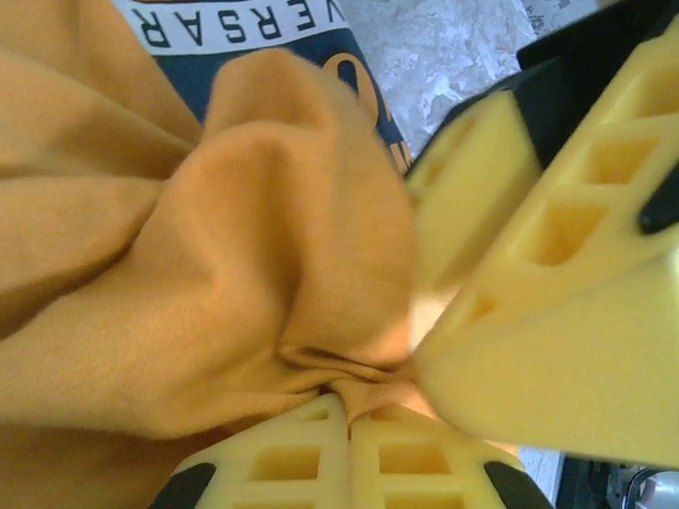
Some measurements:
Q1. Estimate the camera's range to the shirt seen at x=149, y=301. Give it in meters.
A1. Approximately 0.073 m.

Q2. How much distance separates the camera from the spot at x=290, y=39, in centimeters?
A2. The spot at x=290, y=39 sits about 16.5 cm away.

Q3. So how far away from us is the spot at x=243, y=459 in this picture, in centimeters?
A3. That's 6.5 cm.

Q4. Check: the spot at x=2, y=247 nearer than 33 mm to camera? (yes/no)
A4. No.

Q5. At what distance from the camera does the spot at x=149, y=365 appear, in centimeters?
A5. 7.0 cm.

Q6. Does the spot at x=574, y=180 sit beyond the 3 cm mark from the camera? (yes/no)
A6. Yes.

